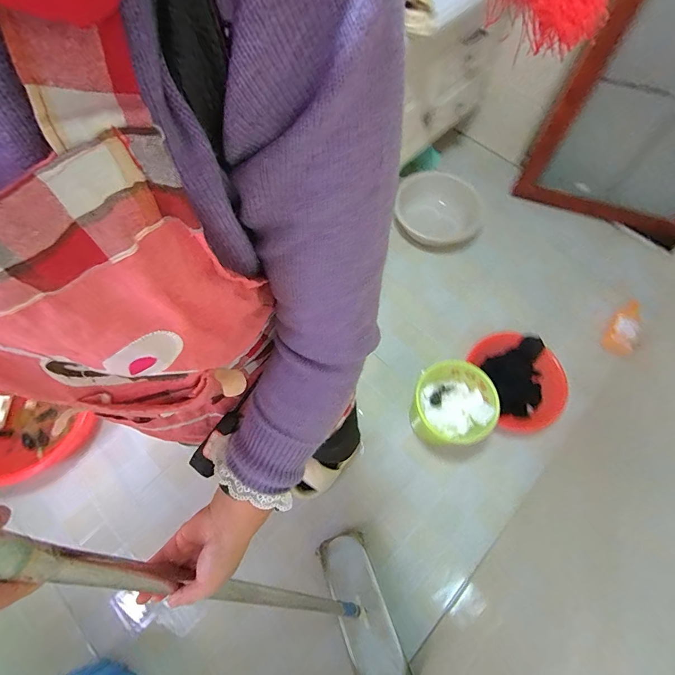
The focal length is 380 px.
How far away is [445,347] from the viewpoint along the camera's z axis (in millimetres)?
1464

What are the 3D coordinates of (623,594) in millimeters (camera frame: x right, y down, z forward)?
(800, 717, 1057)

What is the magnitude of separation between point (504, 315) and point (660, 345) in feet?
2.30

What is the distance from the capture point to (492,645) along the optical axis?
110.3 cm

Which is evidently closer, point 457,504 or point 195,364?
point 195,364

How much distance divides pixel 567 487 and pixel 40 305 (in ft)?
4.86

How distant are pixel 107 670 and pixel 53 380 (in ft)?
4.19

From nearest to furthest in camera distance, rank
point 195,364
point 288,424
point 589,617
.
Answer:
point 195,364, point 288,424, point 589,617

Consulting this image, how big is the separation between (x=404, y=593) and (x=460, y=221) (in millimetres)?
1429

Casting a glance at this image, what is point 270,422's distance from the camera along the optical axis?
342mm

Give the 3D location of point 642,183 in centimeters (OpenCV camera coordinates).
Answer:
(116.2, -58.6, 143.9)

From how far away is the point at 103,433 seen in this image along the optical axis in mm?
1332

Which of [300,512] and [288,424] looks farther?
[300,512]

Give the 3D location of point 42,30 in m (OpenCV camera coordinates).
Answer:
(-0.080, -0.083, 0.103)

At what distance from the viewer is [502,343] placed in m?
1.45

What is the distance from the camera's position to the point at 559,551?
3.792 ft

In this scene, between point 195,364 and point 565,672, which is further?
point 565,672

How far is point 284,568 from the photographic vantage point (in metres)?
1.11

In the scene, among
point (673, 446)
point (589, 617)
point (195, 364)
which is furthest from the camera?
point (673, 446)

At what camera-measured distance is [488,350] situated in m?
1.46

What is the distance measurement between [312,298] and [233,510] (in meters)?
0.25

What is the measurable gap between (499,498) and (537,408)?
1.104 ft

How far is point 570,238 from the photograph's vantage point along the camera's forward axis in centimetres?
167.8
